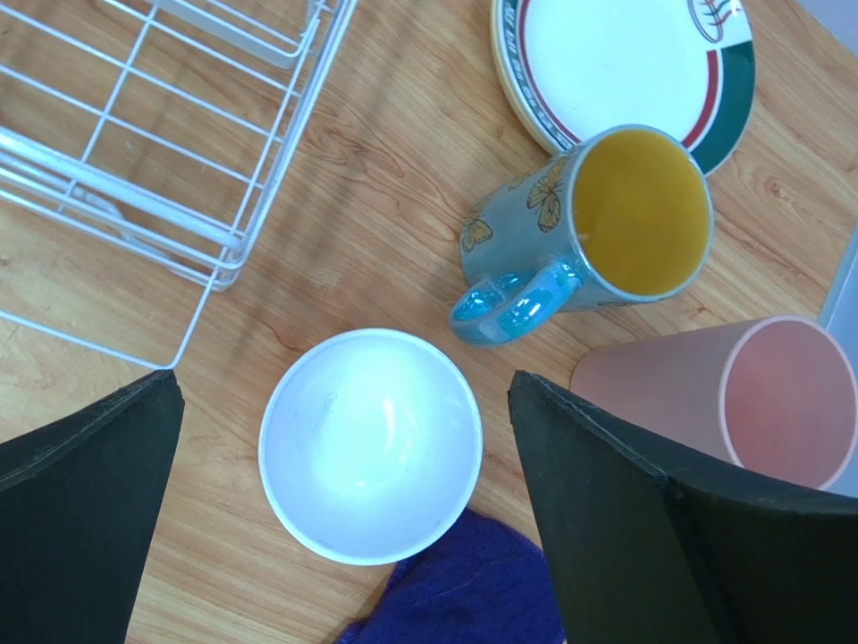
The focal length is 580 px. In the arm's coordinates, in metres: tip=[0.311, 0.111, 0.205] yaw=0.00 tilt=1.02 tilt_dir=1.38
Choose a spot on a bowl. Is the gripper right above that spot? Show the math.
Bowl: pixel (369, 450)
Spot straight below the gripper: (252, 386)
Gap right in the image: about 0.067 m
Gap up in the image: about -0.038 m
Image right, in the arm's axes = (cos(yaw), sin(yaw)) = (cos(0.00), sin(0.00)) = (1.000, 0.000)
Image up, in the arm's axes = (-sin(yaw), cos(yaw)) = (0.000, 1.000)
Move = gap right * image right + gap up * image up = 0.067 * (1.000, 0.000) + (-0.038) * (0.000, 1.000) = (0.067, -0.038) m
Target = tip + move = (0.311, 0.111) + (0.067, -0.038) = (0.378, 0.073) m
Length of the move = sqrt(0.067^2 + (-0.038)^2) = 0.077 m
Lined up (within 0.02 m)? 0.077 >= 0.02, so no
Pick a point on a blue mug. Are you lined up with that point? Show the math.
Blue mug: pixel (595, 226)
Spot straight below the gripper: (252, 386)
Gap right in the image: about 0.205 m
Gap up in the image: about 0.097 m
Image right, in the arm's axes = (cos(yaw), sin(yaw)) = (cos(0.00), sin(0.00)) = (1.000, 0.000)
Image up, in the arm's axes = (-sin(yaw), cos(yaw)) = (0.000, 1.000)
Move = gap right * image right + gap up * image up = 0.205 * (1.000, 0.000) + 0.097 * (0.000, 1.000) = (0.205, 0.097) m
Target = tip + move = (0.311, 0.111) + (0.205, 0.097) = (0.516, 0.208) m
Length of the move = sqrt(0.205^2 + 0.097^2) = 0.227 m
Lined up (within 0.02 m)? 0.227 >= 0.02, so no
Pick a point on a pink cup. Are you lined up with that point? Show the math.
Pink cup: pixel (746, 408)
Spot straight below the gripper: (252, 386)
Gap right in the image: about 0.274 m
Gap up in the image: about -0.015 m
Image right, in the arm's axes = (cos(yaw), sin(yaw)) = (cos(0.00), sin(0.00)) = (1.000, 0.000)
Image up, in the arm's axes = (-sin(yaw), cos(yaw)) = (0.000, 1.000)
Move = gap right * image right + gap up * image up = 0.274 * (1.000, 0.000) + (-0.015) * (0.000, 1.000) = (0.274, -0.015) m
Target = tip + move = (0.311, 0.111) + (0.274, -0.015) = (0.585, 0.096) m
Length of the move = sqrt(0.274^2 + (-0.015)^2) = 0.274 m
Lined up (within 0.02 m)? 0.274 >= 0.02, so no
